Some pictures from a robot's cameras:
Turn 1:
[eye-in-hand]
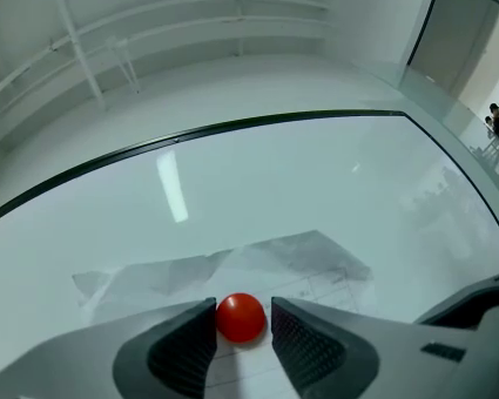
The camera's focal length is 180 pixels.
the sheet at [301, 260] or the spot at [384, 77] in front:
sheet at [301, 260]
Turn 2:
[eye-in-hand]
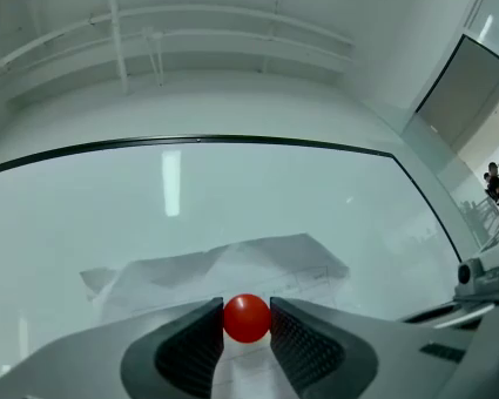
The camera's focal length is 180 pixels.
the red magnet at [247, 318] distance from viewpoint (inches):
3.6
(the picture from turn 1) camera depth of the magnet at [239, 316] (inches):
3.5
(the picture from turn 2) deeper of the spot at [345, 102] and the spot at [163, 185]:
spot at [345, 102]
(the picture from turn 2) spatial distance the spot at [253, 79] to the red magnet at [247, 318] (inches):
73.9
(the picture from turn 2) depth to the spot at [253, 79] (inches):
59.8
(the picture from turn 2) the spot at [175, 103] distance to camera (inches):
39.6
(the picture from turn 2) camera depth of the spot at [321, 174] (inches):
10.5
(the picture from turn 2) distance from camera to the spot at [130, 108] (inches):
36.2
